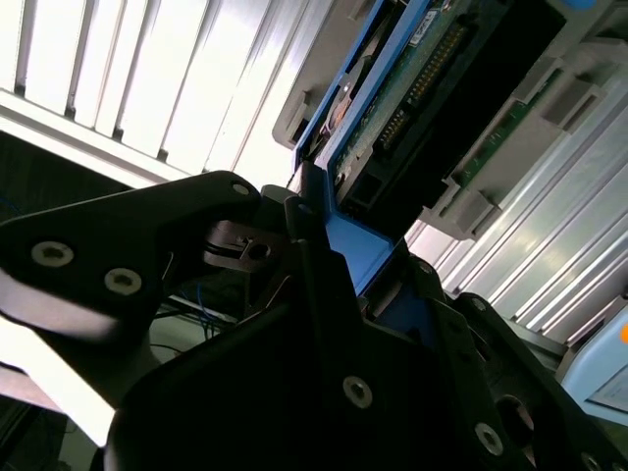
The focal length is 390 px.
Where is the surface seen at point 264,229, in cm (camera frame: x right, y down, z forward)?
(-1.4, -0.1, 11.0)

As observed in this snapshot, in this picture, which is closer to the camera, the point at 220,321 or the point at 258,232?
the point at 258,232

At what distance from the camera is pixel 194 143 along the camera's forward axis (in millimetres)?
331

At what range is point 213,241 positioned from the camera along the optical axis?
10.4 cm

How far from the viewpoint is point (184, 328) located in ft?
4.434

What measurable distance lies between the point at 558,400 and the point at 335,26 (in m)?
0.270

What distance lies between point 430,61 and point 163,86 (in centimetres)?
26.1

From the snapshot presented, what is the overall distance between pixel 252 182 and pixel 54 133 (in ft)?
0.566

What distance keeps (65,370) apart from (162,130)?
296mm

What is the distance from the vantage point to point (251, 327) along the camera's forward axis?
0.076 metres

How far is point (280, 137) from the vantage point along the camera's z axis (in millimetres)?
319

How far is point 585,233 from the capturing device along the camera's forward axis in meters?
0.368

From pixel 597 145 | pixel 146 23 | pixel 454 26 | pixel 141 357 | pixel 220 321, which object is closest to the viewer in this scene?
pixel 141 357

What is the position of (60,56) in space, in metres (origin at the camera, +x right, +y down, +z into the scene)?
(-0.195, -0.137, 0.297)

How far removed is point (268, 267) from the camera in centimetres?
11.1

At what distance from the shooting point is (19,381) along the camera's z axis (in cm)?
7.6

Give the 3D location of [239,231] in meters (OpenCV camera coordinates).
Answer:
(-0.019, -0.001, 0.104)

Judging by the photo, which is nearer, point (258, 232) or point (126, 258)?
point (126, 258)

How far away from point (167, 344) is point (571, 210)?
4.472ft

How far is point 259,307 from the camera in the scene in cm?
9.8

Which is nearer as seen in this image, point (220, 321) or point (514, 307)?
point (514, 307)

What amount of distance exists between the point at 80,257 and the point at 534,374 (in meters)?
0.107

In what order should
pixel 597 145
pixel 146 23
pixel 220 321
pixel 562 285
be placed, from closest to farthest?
pixel 146 23
pixel 597 145
pixel 562 285
pixel 220 321
